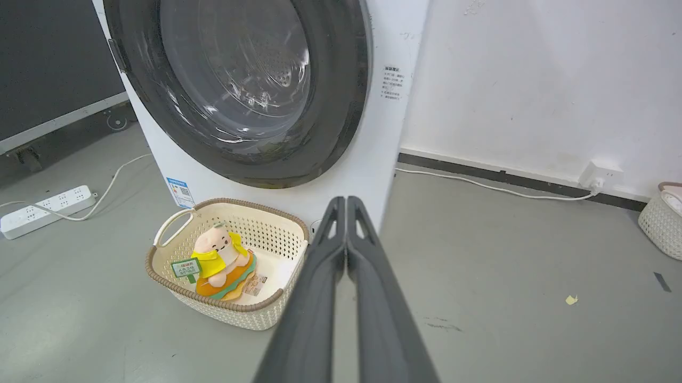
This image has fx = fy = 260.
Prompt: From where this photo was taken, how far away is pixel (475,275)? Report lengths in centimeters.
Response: approx. 67.8 cm

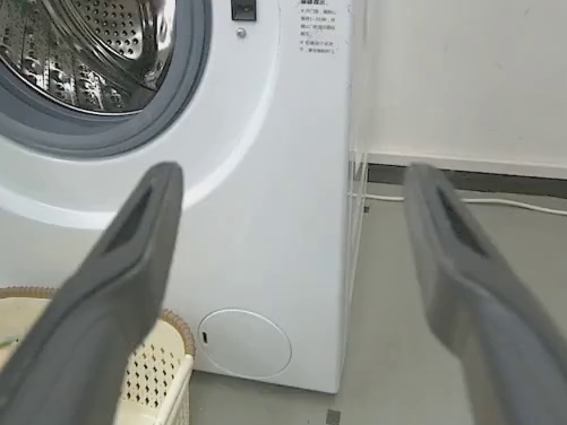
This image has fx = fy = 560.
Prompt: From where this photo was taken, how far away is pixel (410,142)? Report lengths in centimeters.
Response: approx. 105.2 cm

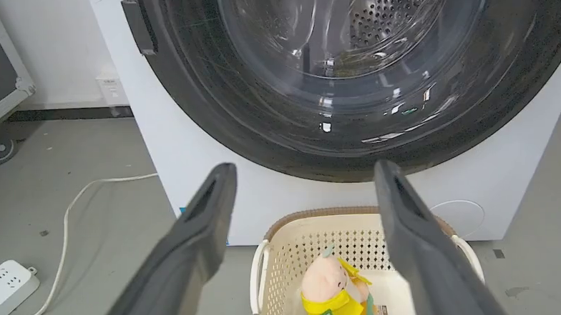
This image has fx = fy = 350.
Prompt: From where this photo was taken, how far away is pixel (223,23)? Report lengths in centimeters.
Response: approx. 43.2 cm

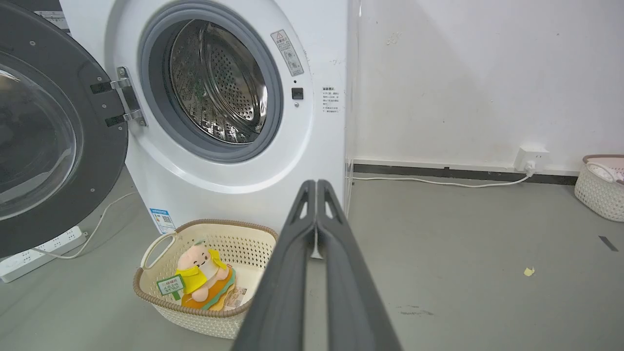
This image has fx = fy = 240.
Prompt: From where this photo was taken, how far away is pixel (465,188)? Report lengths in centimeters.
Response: approx. 95.1 cm

